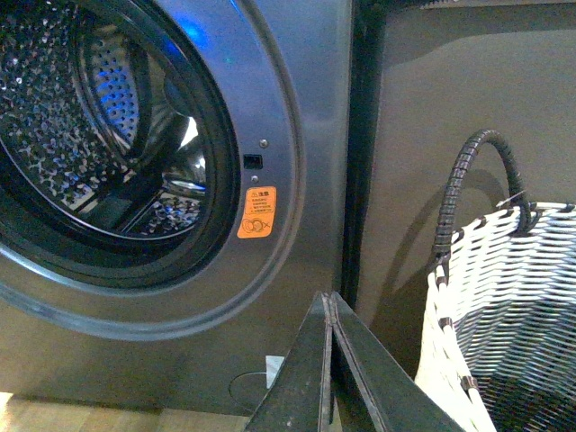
The distance from the camera to the orange sticker is 36.9 cm.
The orange sticker has a width of 3.2 cm.
Comparing the woven basket with the dark curved handle, the nearer to the camera is the dark curved handle.
